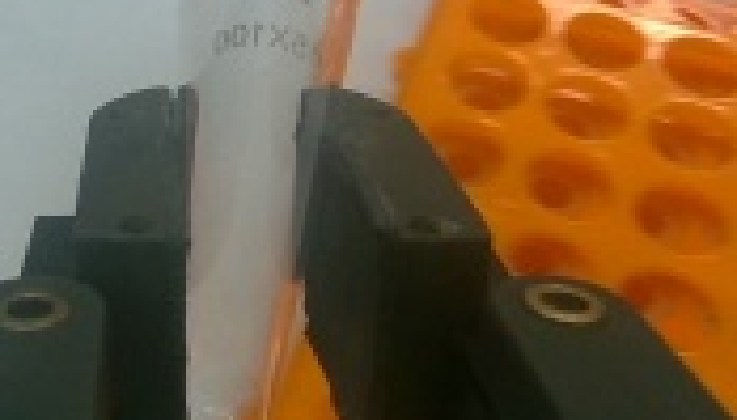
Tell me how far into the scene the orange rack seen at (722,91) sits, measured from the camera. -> 22.7cm
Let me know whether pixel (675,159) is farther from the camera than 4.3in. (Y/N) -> Y
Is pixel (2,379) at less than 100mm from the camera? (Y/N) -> Y
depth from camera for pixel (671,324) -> 18.8cm
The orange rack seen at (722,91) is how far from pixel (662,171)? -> 3.2cm
